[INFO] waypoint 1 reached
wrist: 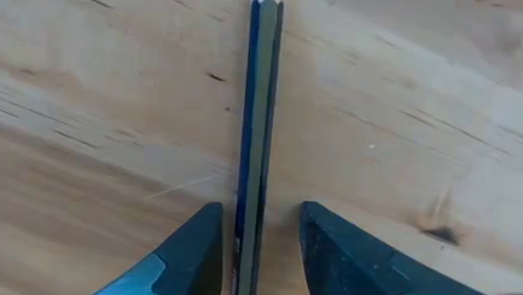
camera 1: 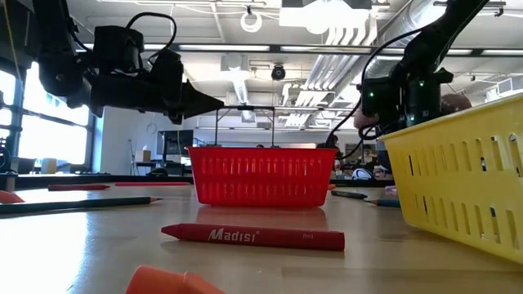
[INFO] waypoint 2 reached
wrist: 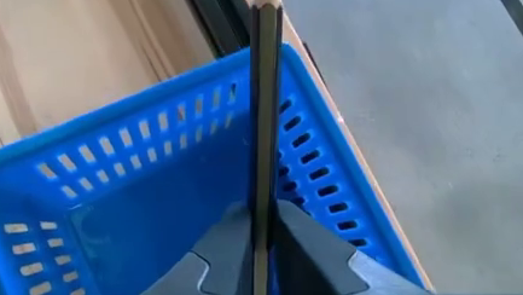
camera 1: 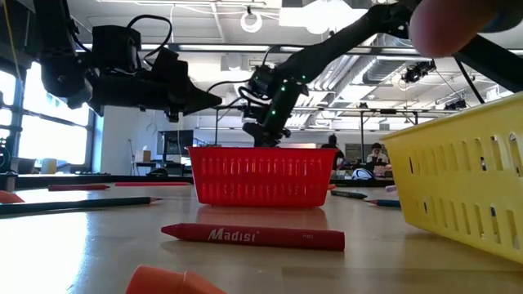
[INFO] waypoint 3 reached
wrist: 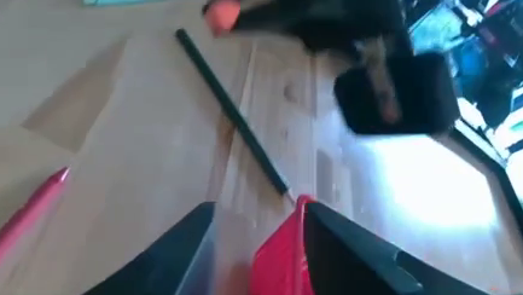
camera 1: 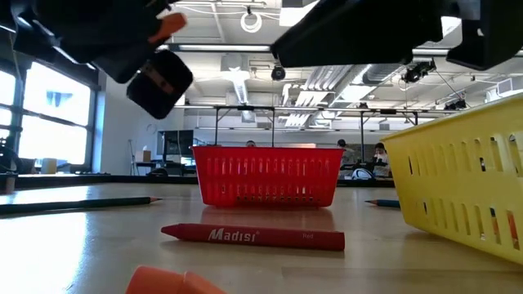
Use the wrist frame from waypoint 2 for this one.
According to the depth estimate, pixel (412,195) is 85.5 centimetres from the camera.
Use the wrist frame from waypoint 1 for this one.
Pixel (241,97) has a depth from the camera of 9.7 centimetres.
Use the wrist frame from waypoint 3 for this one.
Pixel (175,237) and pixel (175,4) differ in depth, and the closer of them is pixel (175,237).
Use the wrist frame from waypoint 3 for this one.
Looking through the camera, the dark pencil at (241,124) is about 31.2 centimetres away.
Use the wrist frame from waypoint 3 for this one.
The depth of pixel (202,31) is 35.2 centimetres.
